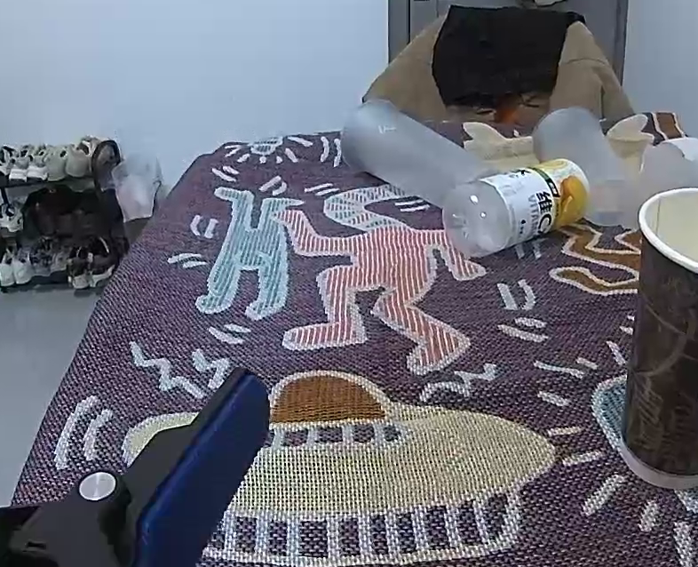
### The spot at pixel <182, 36> nearer to the lens than the spot at pixel <654, 176>? True or false?
false

### which of the spot at pixel <207, 198> and the spot at pixel <217, 492> does the camera see from farther away
Reply in plain English.
The spot at pixel <207, 198> is more distant.

### Range to the spot at pixel <84, 33> in inches? No need to be exact. Reply in plain English.
66 inches, roughly.

### How far into the scene is the spot at pixel <415, 546>, counting from the camera in inches? No need to be exact. Reply in plain English.
Roughly 9 inches.

### So is the spot at pixel <186, 269> further from the camera than 8 inches, would you say? True or false?
true

### Please determine how far apart the spot at pixel <207, 198> and the spot at pixel <415, 546> are. Measure in inches. No need to be exact. Reply in plain English.
They're about 17 inches apart.

